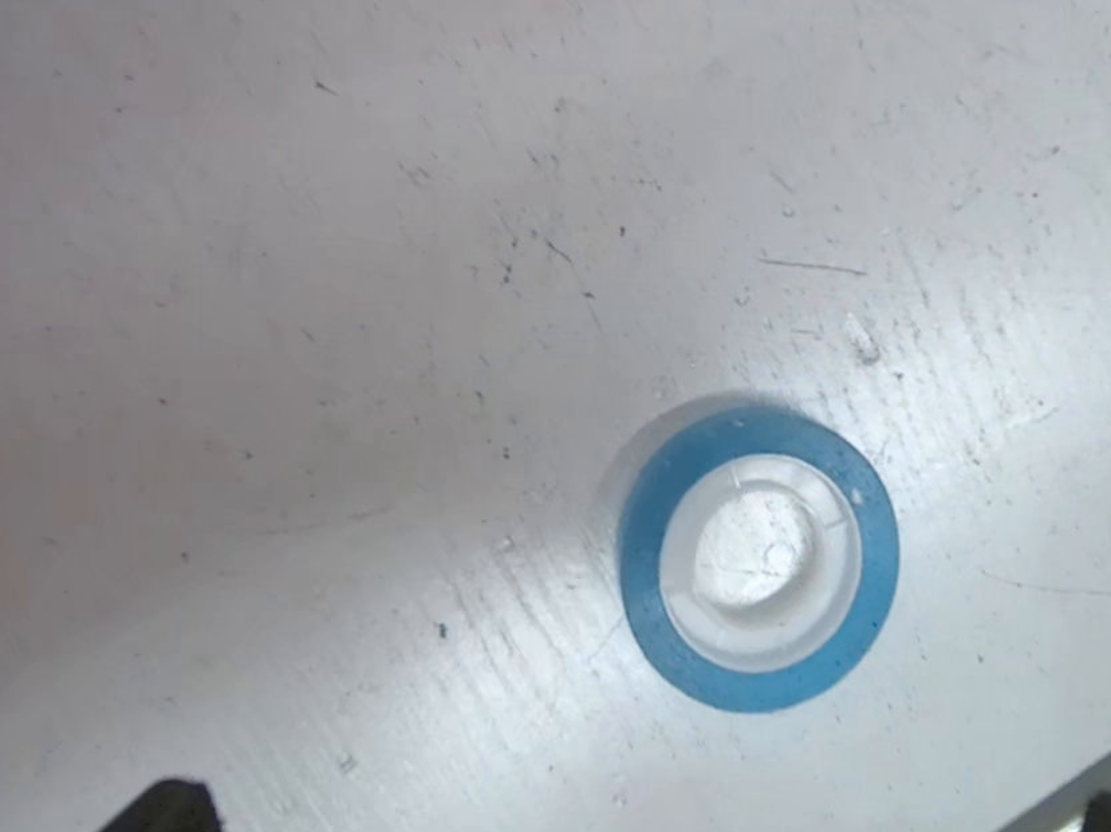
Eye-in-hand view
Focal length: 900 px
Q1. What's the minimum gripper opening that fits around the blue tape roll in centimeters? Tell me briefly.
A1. Roughly 5.3cm.

